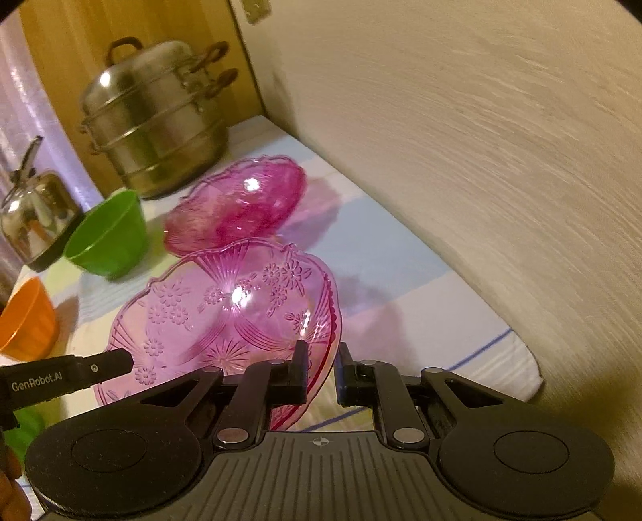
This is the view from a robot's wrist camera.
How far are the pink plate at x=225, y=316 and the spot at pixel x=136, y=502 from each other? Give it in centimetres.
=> 17.9 cm.
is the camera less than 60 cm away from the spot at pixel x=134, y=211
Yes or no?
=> Yes.
